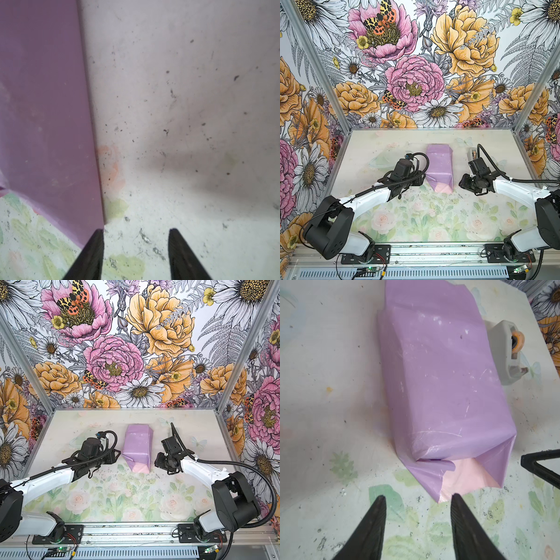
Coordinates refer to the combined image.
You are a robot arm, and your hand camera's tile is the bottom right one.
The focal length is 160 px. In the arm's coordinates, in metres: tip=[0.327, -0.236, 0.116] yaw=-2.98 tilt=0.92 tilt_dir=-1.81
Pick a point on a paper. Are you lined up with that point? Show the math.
Paper: at (443, 377)
Spot straight below the gripper: (378, 493)
Error right in the picture ≈ 0.036 m
Error up in the picture ≈ 0.104 m
Picture right, in the arm's axes = (cos(yaw), sin(yaw)) = (cos(-2.98), sin(-2.98)) = (-0.987, -0.161)
Picture up, in the arm's axes = (-sin(yaw), cos(yaw)) = (0.161, -0.987)
Move = error right × picture right + error up × picture up = 0.036 × (-0.987, -0.161) + 0.104 × (0.161, -0.987) = (-0.019, -0.108) m
Target = tip + move = (0.327, -0.236) + (-0.019, -0.108) = (0.308, -0.344) m
Distance to move = √((-0.019)² + (-0.108)²) = 0.110 m
Lined up (within 0.02 m)? 0.110 ≥ 0.02, so no
